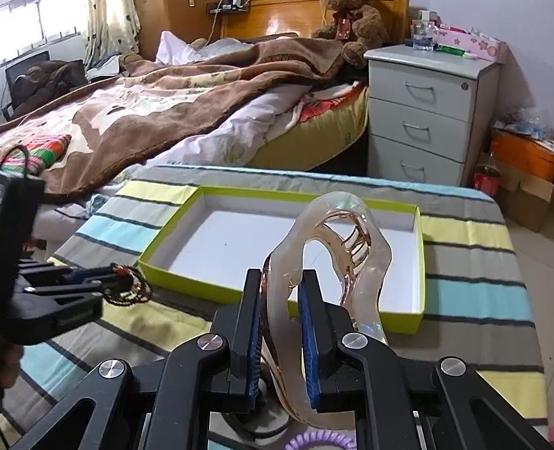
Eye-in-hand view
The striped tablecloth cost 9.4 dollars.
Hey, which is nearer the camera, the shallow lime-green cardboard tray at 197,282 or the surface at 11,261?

the surface at 11,261

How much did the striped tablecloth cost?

9.4 dollars

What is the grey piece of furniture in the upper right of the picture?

It is a small cabinet with drawers.

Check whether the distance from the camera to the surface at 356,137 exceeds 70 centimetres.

yes

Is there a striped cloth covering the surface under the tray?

Yes, there is.

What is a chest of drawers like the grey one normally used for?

It is normally used for storing things such as clothes, papers or small household items.

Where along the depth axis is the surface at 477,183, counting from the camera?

97 centimetres

